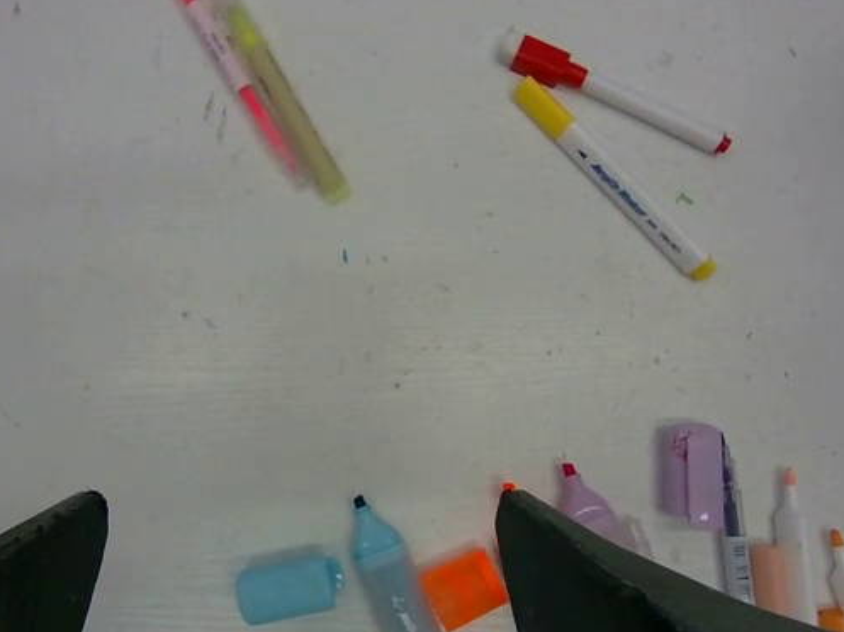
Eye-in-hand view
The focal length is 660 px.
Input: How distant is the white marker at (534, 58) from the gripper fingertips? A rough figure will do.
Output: Distance from the fingertips to the white marker at (534, 58): 10 inches.
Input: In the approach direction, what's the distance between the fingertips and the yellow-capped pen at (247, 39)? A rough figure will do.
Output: Ignoring sideways offset, the yellow-capped pen at (247, 39) is ahead of the fingertips along the approach axis by 10 inches.
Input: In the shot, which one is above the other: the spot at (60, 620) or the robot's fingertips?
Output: In the shot, the robot's fingertips are above the spot at (60, 620).
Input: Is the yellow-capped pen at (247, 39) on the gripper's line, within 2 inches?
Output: Yes
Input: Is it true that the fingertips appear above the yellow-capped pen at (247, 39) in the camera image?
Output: No.
